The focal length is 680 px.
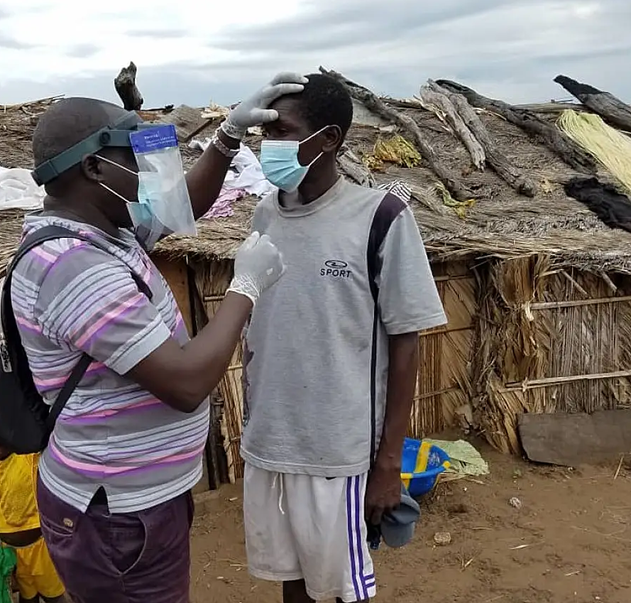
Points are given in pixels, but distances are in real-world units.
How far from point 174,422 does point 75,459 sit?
0.25m

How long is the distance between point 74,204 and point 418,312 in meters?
1.00

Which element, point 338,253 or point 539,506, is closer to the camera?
point 338,253

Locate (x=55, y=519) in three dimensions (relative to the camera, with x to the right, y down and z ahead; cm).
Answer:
(-65, 55, 171)

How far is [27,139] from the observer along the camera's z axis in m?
6.30

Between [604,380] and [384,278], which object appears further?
[604,380]

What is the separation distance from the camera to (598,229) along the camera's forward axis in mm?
5843

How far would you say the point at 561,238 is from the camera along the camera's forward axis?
18.3ft

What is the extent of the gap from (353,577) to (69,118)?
1579 mm

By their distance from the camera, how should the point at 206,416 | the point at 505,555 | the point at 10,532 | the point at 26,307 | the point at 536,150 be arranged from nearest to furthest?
the point at 26,307 < the point at 206,416 < the point at 10,532 < the point at 505,555 < the point at 536,150

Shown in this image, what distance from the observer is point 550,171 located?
23.1 ft

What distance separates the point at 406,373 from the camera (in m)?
2.09

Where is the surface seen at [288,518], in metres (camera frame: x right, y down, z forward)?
(-0.09, 0.71, 2.22)

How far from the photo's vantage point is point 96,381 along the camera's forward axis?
158 centimetres

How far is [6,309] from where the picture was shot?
1651 millimetres

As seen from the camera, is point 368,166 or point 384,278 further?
point 368,166

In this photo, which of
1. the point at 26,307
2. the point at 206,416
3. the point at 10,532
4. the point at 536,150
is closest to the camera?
the point at 26,307

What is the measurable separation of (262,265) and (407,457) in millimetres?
3795

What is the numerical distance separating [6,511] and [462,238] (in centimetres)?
376

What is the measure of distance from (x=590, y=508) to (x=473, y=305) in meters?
1.89

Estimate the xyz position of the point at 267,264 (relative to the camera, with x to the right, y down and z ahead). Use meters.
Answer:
(-0.12, -0.09, 1.74)

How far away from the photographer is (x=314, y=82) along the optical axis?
213 cm

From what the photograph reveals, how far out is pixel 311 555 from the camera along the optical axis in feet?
7.15
